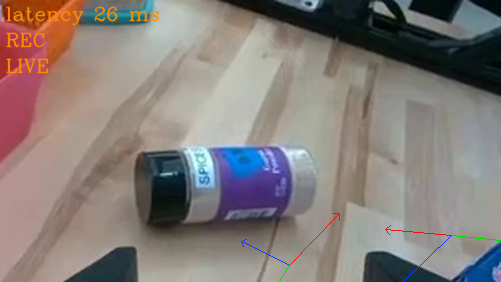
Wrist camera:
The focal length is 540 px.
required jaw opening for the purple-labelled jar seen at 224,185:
1.8 inches
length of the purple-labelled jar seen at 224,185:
4.5 inches
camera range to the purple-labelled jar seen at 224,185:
12.6 inches
